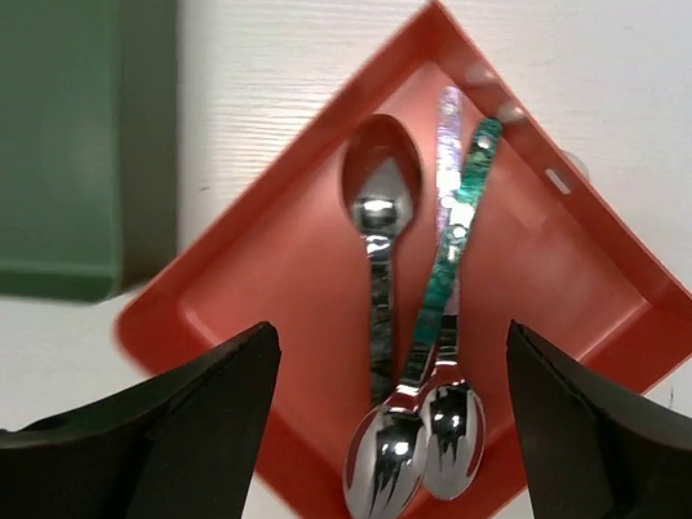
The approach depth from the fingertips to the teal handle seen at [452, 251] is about 8.9 centimeters.
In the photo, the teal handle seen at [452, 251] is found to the right of the gripper.
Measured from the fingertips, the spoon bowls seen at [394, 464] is 11.0 centimeters away.
